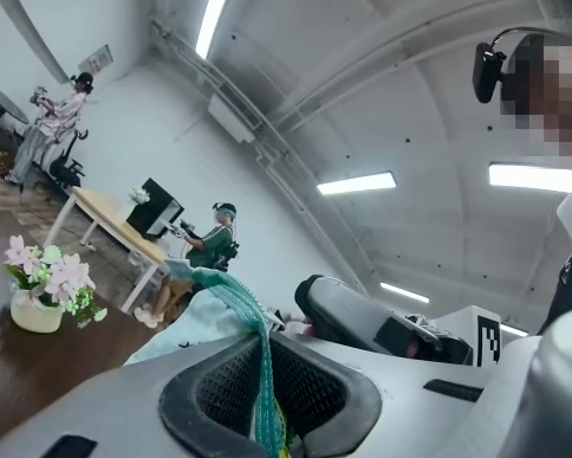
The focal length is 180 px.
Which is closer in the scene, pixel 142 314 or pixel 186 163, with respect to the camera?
pixel 142 314

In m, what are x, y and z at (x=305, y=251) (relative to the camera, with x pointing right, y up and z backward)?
(0.487, -0.550, -4.392)

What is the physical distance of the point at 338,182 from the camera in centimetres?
252.9

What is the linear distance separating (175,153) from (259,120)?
5.175ft

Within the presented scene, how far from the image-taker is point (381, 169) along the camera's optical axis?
2898mm

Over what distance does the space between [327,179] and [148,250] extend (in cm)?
356.7

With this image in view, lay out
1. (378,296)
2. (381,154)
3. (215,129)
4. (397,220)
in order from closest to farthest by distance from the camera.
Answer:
(381,154)
(215,129)
(397,220)
(378,296)

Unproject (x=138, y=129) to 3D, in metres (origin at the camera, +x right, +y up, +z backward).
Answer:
(-2.487, 1.824, -2.317)

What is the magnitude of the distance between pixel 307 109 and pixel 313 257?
3284 millimetres

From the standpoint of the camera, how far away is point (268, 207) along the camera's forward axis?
3783 mm

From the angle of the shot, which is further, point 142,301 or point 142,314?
point 142,301

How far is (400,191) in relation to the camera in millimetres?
2983

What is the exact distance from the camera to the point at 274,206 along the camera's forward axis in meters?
3.86

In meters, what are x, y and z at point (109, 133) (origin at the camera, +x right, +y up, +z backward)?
(-2.942, 1.761, -2.029)

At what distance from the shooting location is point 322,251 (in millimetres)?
4705

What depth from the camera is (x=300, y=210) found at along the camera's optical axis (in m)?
3.78

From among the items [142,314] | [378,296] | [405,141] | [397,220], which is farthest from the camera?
[378,296]

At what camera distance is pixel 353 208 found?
13.722 ft

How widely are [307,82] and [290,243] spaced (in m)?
3.08

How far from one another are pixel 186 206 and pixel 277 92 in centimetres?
248.3

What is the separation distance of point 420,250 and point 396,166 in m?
2.24

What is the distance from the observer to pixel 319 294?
12.6 centimetres

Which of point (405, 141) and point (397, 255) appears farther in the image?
point (397, 255)
